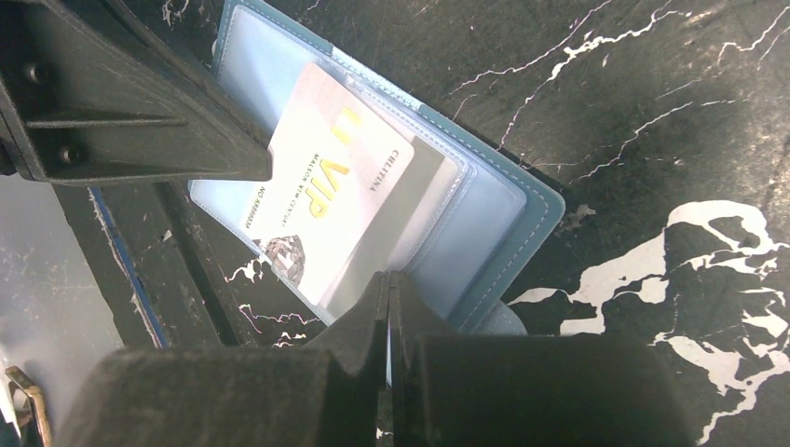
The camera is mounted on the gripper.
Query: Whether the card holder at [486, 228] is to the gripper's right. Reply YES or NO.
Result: YES.
